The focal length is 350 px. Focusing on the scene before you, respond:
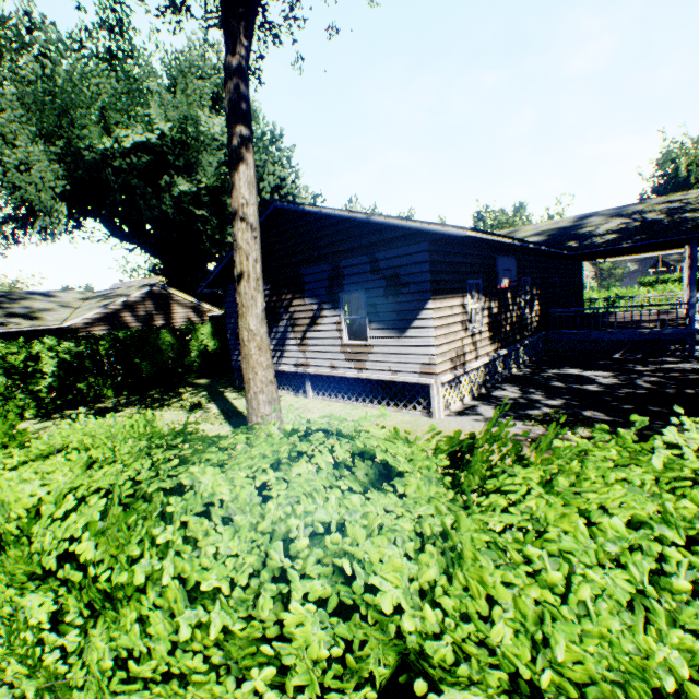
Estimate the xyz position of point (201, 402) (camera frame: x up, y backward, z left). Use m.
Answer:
(-2.01, -13.26, 5.61)

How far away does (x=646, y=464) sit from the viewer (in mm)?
2033

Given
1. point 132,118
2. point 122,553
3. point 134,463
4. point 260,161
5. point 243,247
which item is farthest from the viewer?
point 260,161

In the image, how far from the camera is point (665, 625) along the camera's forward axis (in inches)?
50.5

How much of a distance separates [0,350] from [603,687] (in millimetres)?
17494

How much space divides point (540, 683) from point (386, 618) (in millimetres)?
569

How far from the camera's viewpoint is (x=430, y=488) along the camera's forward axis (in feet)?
6.59

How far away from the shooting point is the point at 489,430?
2244 mm

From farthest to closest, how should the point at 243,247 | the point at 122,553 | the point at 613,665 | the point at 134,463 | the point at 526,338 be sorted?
1. the point at 526,338
2. the point at 243,247
3. the point at 134,463
4. the point at 122,553
5. the point at 613,665

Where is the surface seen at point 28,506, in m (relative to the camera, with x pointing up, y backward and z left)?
(-0.92, -2.05, 1.88)

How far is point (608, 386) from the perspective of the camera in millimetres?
10531

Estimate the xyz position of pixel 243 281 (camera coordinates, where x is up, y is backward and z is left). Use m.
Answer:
(1.53, -7.84, 2.39)

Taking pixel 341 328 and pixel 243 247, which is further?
pixel 341 328

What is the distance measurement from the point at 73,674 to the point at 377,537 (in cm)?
236

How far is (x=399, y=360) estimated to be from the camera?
959cm

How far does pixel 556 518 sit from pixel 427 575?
0.61m

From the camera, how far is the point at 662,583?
1186 millimetres

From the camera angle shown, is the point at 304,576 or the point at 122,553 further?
the point at 122,553

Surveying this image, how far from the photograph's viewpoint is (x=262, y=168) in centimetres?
2800

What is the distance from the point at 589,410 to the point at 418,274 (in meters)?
5.42

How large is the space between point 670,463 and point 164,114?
2710 centimetres

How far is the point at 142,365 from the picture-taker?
53.2 feet

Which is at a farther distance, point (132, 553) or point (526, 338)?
point (526, 338)
